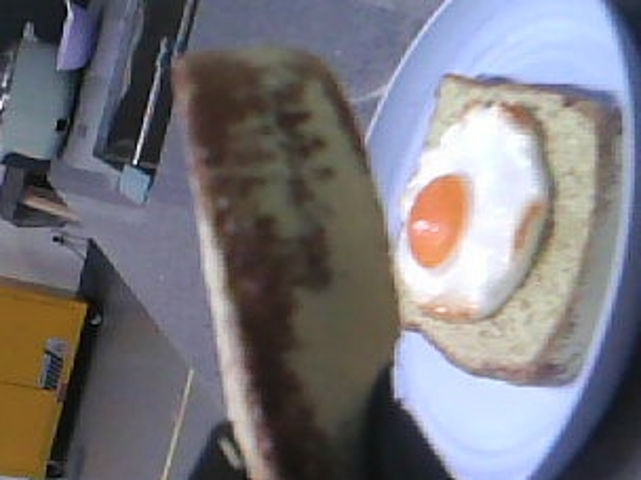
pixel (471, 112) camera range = 40.7 centimeters.
